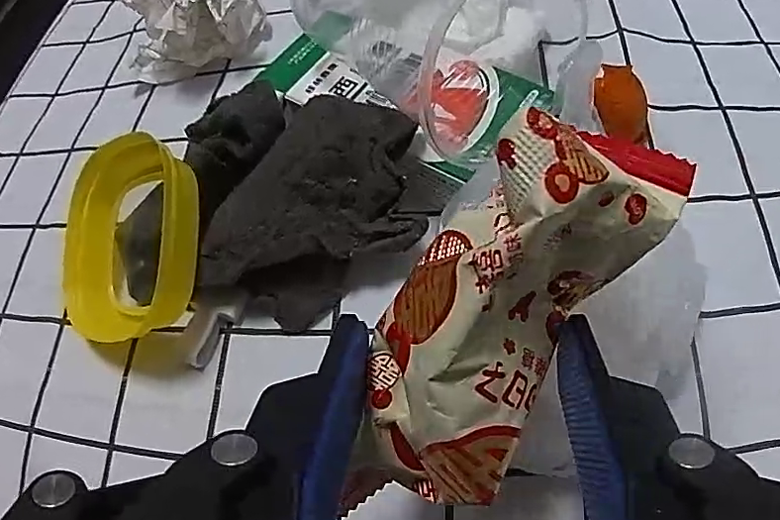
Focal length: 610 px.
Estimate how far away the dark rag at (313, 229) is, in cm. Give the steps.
True span ≈ 7.8 cm
Edge pixels: (259, 300), (403, 115)
Span in the image = √((403 - 259)² + (300 - 115)²) = 234 px
Depth = focal length · true span / span in the image = 610 · 7.8 / 234 = 20.3 cm
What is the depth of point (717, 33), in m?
0.28
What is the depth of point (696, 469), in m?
0.07
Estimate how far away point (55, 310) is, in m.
0.21
